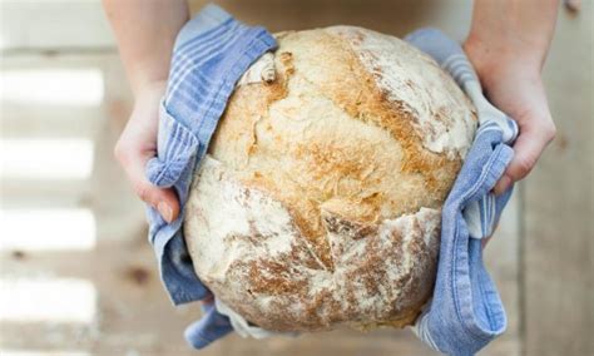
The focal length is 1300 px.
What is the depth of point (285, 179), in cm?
101.2
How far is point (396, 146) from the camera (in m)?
1.015
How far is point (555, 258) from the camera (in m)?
1.476
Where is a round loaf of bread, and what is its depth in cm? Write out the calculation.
Position in the image: (328, 182)
Edges: (263, 327), (396, 39)
Size in pixels = √((396 − 263)² + (327 − 39)²) = 317 px
Real size ≈ 25.0 cm
Distance = focal length × real size ÷ size in pixels = 1300 × 25.0 ÷ 317 = 102.5 cm
